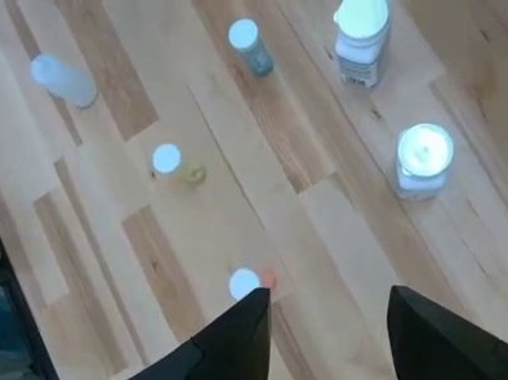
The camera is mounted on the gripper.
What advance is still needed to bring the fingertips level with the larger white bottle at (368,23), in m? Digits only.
0.255
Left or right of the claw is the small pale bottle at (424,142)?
right
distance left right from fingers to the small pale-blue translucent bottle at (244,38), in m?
left: 0.053
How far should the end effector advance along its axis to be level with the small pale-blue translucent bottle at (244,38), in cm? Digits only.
30.0
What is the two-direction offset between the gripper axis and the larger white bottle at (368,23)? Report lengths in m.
right: 0.046 / up: 0.096
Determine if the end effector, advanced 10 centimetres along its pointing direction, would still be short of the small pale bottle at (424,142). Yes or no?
Yes
